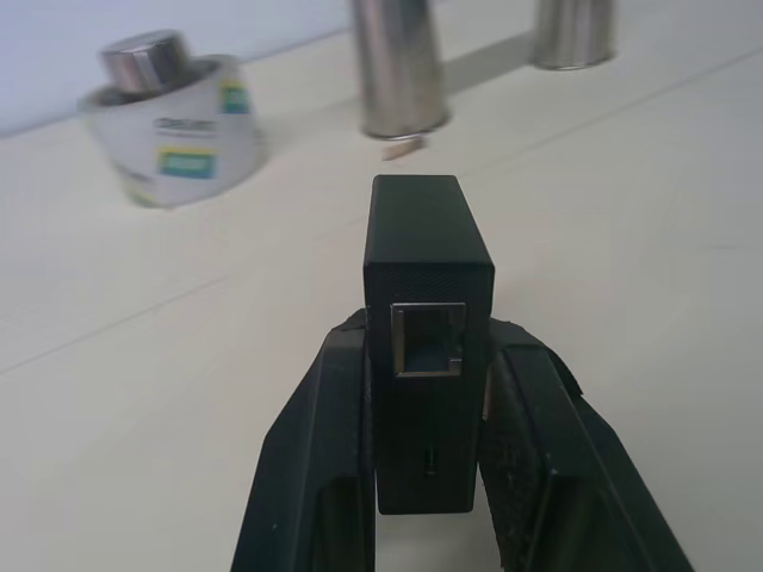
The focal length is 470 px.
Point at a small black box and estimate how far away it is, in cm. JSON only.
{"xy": [427, 268], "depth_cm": 7.1}
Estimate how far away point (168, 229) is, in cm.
26.4
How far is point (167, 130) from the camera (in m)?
0.25
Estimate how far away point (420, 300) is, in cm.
7.3
